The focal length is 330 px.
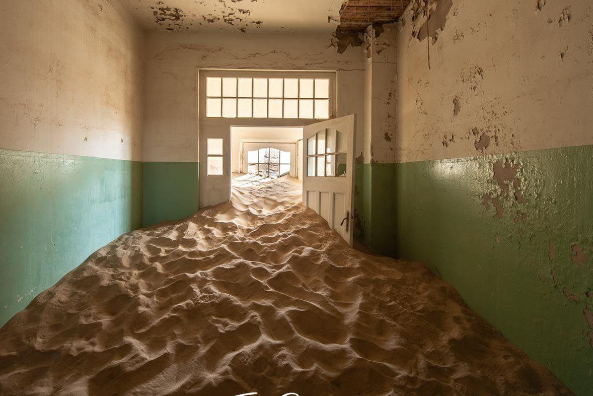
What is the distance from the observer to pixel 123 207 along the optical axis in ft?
12.0

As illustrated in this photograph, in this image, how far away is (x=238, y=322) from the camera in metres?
2.05

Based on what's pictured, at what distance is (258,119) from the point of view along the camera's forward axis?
4.36m

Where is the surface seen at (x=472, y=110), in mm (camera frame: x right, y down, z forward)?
(1260, -633, 2366)

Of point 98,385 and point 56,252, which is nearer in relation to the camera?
point 98,385

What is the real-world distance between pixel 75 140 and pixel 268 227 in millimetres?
2039

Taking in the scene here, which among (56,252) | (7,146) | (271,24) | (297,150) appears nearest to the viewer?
(7,146)

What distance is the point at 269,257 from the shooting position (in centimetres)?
300

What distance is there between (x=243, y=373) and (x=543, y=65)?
218 centimetres

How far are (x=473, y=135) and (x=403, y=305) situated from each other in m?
1.30

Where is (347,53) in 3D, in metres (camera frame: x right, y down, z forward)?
(0.66, -1.91, 4.25)

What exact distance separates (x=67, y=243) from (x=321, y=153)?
2706mm

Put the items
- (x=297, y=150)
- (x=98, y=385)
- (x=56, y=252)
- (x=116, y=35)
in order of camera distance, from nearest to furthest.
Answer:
(x=98, y=385)
(x=56, y=252)
(x=116, y=35)
(x=297, y=150)

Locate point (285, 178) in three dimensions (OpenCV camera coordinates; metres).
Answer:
(-0.28, -0.51, 7.99)

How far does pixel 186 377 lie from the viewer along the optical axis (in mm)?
1612

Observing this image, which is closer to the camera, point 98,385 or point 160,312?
point 98,385

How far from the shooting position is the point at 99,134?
307cm

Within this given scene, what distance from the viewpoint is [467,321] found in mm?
2213

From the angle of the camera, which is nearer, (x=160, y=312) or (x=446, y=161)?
(x=160, y=312)

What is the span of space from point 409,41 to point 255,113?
82.0 inches

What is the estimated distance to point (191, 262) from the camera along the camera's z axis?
286 cm

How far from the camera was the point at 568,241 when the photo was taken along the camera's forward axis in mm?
1609

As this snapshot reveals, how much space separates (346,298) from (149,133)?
10.9 feet
